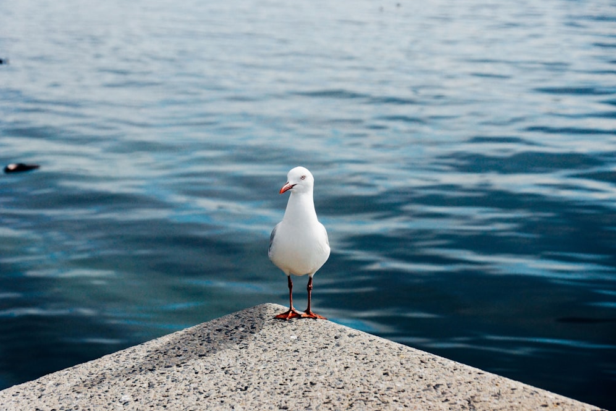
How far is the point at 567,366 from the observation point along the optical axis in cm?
630

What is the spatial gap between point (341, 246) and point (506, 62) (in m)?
15.5

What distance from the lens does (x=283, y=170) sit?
11680 millimetres

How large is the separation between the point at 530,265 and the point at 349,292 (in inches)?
82.2

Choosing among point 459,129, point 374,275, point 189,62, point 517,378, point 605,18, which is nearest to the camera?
point 517,378

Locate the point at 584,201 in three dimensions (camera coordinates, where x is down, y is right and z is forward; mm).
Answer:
(-60, 3820, 10049)

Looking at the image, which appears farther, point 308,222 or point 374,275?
point 374,275

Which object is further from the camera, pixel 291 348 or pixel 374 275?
pixel 374 275

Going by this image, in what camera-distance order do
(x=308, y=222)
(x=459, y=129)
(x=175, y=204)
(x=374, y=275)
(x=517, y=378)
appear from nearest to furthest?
(x=308, y=222)
(x=517, y=378)
(x=374, y=275)
(x=175, y=204)
(x=459, y=129)

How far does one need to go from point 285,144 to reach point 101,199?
3.77 m

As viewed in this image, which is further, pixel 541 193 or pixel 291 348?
pixel 541 193

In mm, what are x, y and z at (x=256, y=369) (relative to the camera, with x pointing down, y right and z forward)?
(1040, -325, 4598)

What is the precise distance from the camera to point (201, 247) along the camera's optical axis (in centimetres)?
876

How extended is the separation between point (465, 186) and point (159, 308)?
17.5ft

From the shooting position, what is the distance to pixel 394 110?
16016 mm

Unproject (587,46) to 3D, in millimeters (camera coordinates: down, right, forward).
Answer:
(-5518, 9688, 25145)

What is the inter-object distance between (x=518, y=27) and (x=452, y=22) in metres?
3.65

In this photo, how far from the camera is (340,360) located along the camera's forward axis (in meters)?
4.71

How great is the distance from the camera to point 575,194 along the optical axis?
1035 cm

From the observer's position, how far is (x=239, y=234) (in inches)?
359

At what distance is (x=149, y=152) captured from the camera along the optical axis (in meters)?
12.9

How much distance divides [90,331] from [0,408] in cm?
258

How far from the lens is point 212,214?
9.87 m
